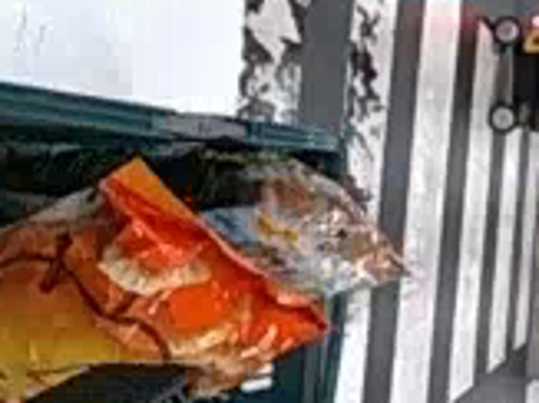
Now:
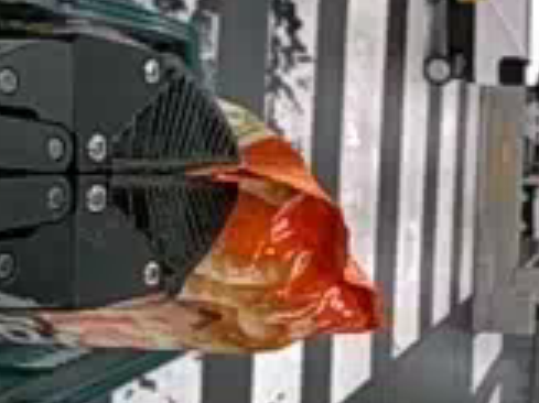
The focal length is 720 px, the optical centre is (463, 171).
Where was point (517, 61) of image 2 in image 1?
out of view
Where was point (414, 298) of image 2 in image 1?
[471, 343]
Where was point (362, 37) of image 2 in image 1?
[432, 88]
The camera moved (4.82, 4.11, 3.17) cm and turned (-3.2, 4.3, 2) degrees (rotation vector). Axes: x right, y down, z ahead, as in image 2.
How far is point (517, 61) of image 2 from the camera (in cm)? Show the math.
In image 1: out of view, so can't triangulate
Estimated depth ≈ 438.6 cm
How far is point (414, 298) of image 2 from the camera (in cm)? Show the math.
In image 1: (471, 343)
Lens distortion: small
With the camera's turn undone = (471, 343) rotated by (3.2, -4.3, -2) degrees = (422, 302)
Parallax in x = 422 - 414 = 8 px, too small to triangulate
Estimated depth ≈ 452.7 cm
